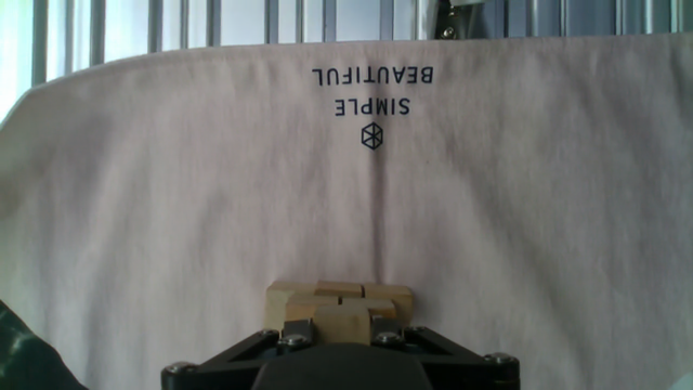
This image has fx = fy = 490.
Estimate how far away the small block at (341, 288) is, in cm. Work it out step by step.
Real span ≈ 2.9 cm
Edge pixels: (317, 287), (362, 290)
Apparent span = √((362 − 317)² + (290 − 287)²) = 45 px
Depth = focal length × real span ÷ apparent span = 490 × 2.9 ÷ 45 = 31.6 cm
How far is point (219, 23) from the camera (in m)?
0.340
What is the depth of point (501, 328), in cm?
33.6
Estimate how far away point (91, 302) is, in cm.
33.3
